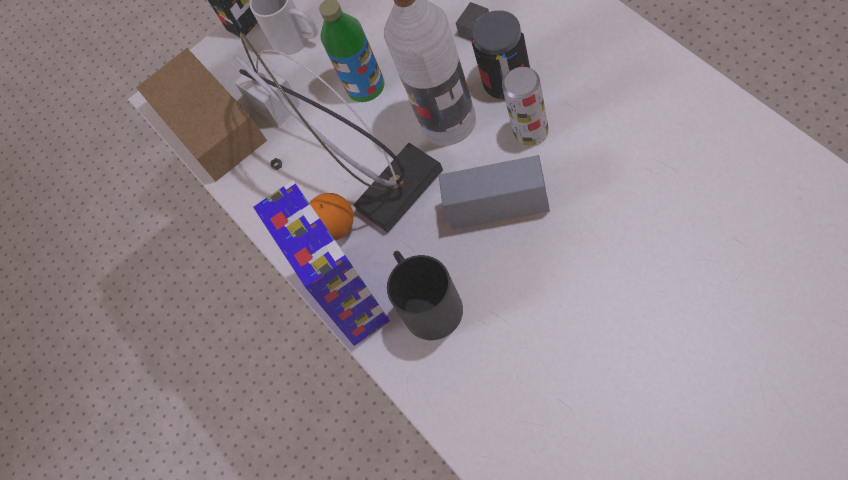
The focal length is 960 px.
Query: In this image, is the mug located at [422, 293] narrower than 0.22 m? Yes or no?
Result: Yes
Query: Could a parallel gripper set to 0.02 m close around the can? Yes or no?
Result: No
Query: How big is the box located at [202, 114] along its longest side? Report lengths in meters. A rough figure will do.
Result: 0.2 m
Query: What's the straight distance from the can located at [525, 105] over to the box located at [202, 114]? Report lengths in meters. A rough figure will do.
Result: 0.5 m
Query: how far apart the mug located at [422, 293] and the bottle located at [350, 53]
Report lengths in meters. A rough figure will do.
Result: 0.4 m
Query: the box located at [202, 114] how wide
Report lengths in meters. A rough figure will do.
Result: 0.1 m
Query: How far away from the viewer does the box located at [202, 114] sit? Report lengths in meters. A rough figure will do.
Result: 1.5 m
